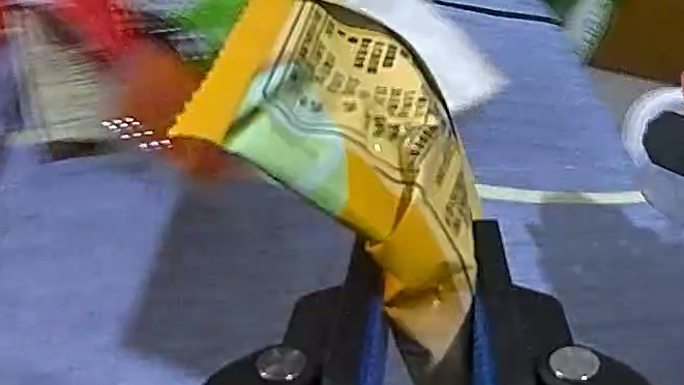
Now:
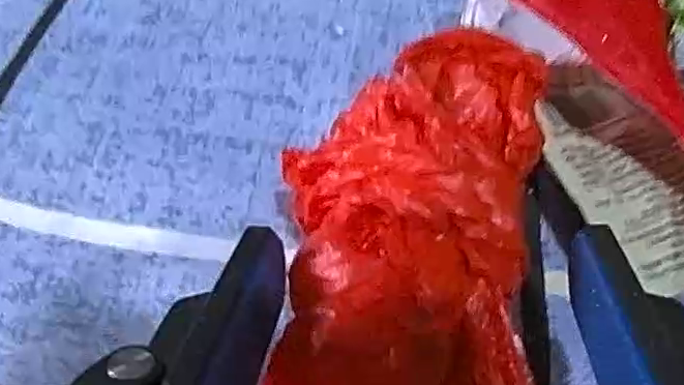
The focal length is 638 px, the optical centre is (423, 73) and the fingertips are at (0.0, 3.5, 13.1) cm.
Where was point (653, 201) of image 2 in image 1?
[95, 87]
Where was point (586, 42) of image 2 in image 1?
out of view
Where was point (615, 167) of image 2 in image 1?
[79, 66]
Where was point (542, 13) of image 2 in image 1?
out of view
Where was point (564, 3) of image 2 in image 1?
out of view
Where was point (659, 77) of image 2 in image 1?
[99, 9]
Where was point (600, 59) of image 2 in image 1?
out of view
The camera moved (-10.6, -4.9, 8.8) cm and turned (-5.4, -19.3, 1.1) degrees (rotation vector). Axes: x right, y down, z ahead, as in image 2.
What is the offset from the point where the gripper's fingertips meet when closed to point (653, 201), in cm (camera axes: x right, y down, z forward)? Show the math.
In image 1: (95, 87)
Lens distortion: too large to triangulate
Depth ≈ 15.2 cm
Right of the camera ≈ 5.8 cm
Down from the camera ≈ 3.2 cm
From the fingertips = (right, down, depth) − fingertips = (5.8, 3.2, 15.2) − (0.0, 3.5, 13.1) = (5.8, -0.3, 2.1) cm
Between the fingers? no
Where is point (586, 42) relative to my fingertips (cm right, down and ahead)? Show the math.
In image 1: out of view, so can't triangulate
Depth ≈ 15.2 cm
Right of the camera = (x − centre x) × depth ÷ focal length = (586 − 423) × 15.2 ÷ 638 = 3.9 cm
Down from the camera = (y − centre y) × depth ÷ focal length = (42 − 73) × 15.2 ÷ 638 = -0.7 cm
From the fingertips = (right, down, depth) − fingertips = (3.9, -0.7, 15.2) − (0.0, 3.5, 13.1) = (3.9, -4.2, 2.1) cm
Between the fingers? no
